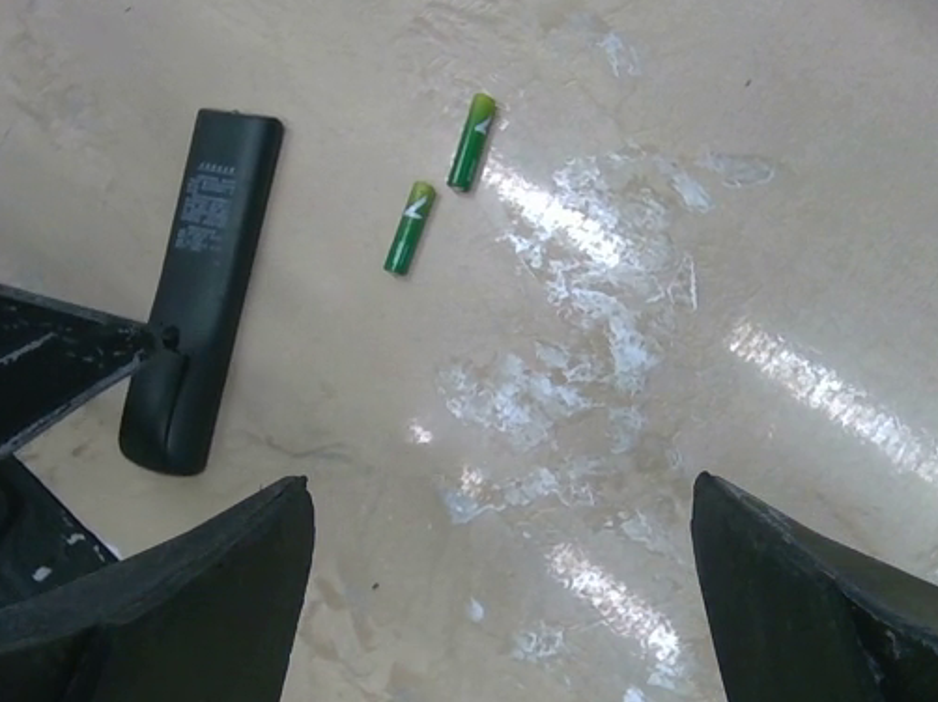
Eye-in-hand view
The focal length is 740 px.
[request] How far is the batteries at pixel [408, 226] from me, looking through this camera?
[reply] approx. 336 mm
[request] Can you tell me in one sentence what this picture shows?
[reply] A black remote control lies face down near some green batteries on a shiny, scuffed beige surface, with dark gripper parts visible at the edges.
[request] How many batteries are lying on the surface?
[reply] Two batteries
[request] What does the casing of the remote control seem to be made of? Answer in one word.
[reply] Plastic
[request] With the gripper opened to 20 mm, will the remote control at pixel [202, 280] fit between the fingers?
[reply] nope
